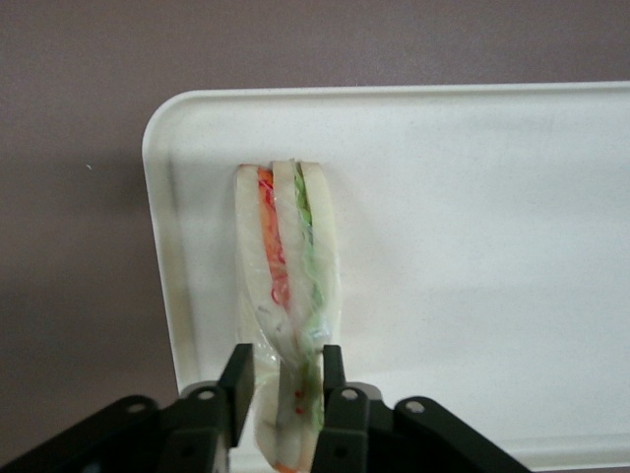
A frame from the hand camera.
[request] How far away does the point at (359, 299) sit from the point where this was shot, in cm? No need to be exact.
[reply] I'd say 25 cm.
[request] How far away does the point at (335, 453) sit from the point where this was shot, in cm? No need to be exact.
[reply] I'd say 8 cm.
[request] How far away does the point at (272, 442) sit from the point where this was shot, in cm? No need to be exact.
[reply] I'd say 15 cm.
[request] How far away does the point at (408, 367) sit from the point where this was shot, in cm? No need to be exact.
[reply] I'd say 26 cm.
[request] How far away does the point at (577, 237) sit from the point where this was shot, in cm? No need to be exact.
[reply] I'd say 24 cm.
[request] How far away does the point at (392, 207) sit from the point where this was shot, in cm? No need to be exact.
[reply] I'd say 23 cm.
